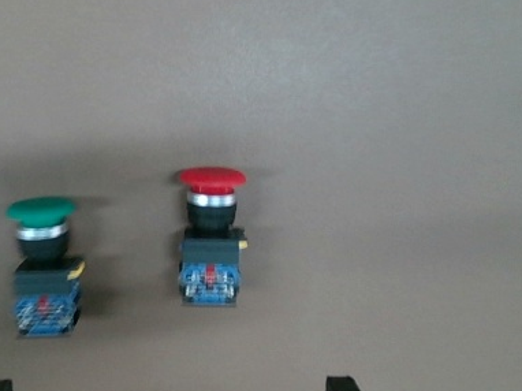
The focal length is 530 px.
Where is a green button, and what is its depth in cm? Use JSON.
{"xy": [40, 212], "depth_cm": 30.7}
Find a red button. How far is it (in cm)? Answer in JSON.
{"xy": [204, 179], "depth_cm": 30.9}
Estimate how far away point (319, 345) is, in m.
0.35
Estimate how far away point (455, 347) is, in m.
0.35
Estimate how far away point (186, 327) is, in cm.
34.7
